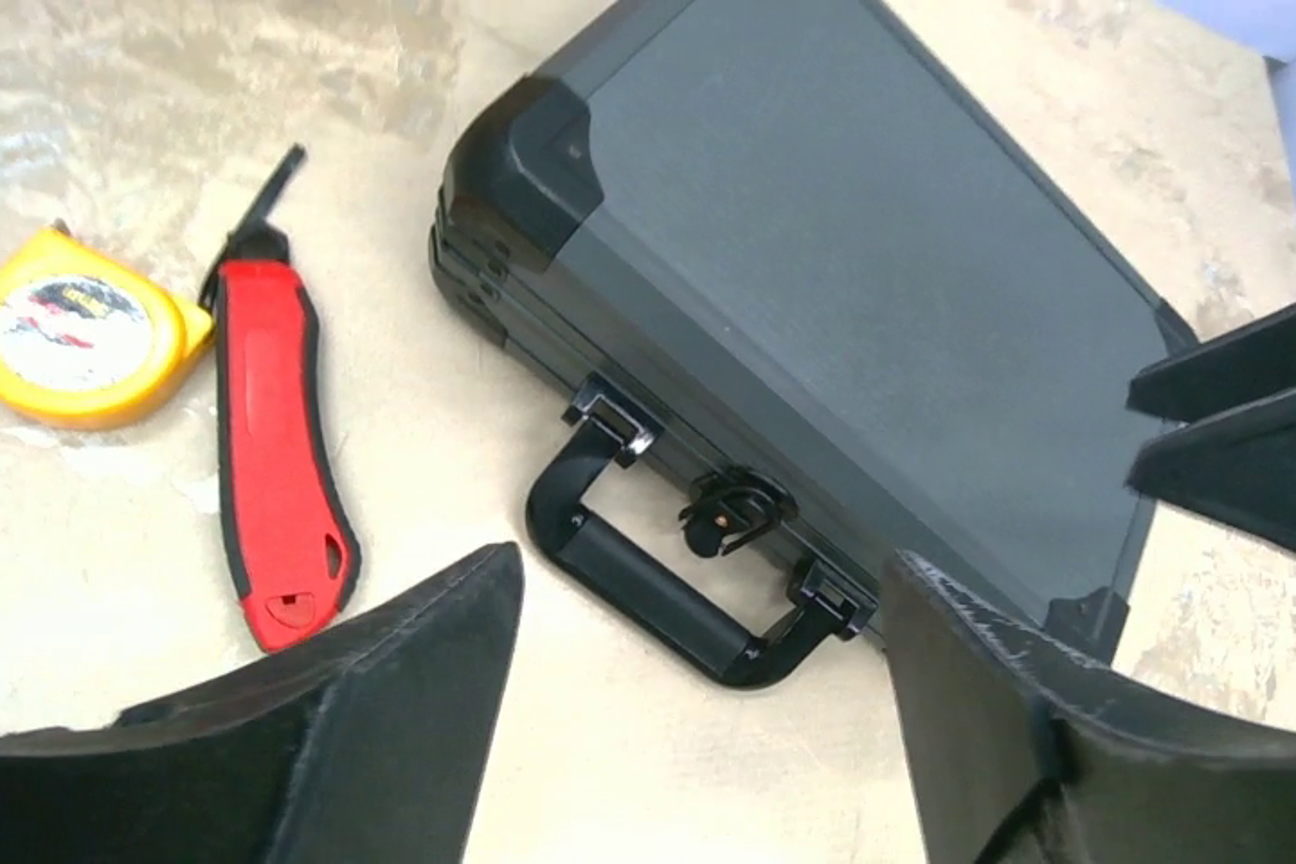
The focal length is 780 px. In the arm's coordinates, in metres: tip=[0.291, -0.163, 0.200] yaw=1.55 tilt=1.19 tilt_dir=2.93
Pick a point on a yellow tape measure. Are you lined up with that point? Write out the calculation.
Yellow tape measure: at (85, 342)
Going straight down, the gripper lands at: (512, 623)
Gap right in the picture: about -0.151 m
Gap up in the picture: about 0.082 m
Picture right, in the arm's axes = (cos(yaw), sin(yaw)) = (cos(1.55), sin(1.55)) = (0.021, 1.000)
Picture up, in the arm's axes = (-sin(yaw), cos(yaw)) = (-1.000, 0.021)
Move = gap right * picture right + gap up * picture up = -0.151 * (0.021, 1.000) + 0.082 * (-1.000, 0.021) = (-0.085, -0.149) m
New position = tip + move = (0.291, -0.163) + (-0.085, -0.149) = (0.206, -0.312) m
Distance to move = sqrt((-0.085)^2 + (-0.149)^2) = 0.172 m
Lined up (within 0.02 m)? 0.172 >= 0.02, so no
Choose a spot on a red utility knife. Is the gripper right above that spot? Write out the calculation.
Red utility knife: at (292, 544)
Going straight down, the gripper lands at: (512, 623)
Gap right in the picture: about -0.080 m
Gap up in the picture: about 0.021 m
Picture right, in the arm's axes = (cos(yaw), sin(yaw)) = (cos(1.55), sin(1.55)) = (0.021, 1.000)
Picture up, in the arm's axes = (-sin(yaw), cos(yaw)) = (-1.000, 0.021)
Move = gap right * picture right + gap up * picture up = -0.080 * (0.021, 1.000) + 0.021 * (-1.000, 0.021) = (-0.023, -0.080) m
New position = tip + move = (0.291, -0.163) + (-0.023, -0.080) = (0.268, -0.243) m
Distance to move = sqrt((-0.023)^2 + (-0.080)^2) = 0.083 m
Lined up (within 0.02 m)? 0.083 >= 0.02, so no
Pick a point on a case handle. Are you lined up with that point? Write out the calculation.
Case handle: at (747, 661)
Going straight down, the gripper lands at: (512, 623)
Gap right in the picture: about 0.097 m
Gap up in the picture: about -0.013 m
Picture right, in the arm's axes = (cos(yaw), sin(yaw)) = (cos(1.55), sin(1.55)) = (0.021, 1.000)
Picture up, in the arm's axes = (-sin(yaw), cos(yaw)) = (-1.000, 0.021)
Move = gap right * picture right + gap up * picture up = 0.097 * (0.021, 1.000) + (-0.013) * (-1.000, 0.021) = (0.015, 0.097) m
New position = tip + move = (0.291, -0.163) + (0.015, 0.097) = (0.306, -0.066) m
Distance to move = sqrt(0.015^2 + 0.097^2) = 0.098 m
Lined up (within 0.02 m)? 0.098 >= 0.02, so no
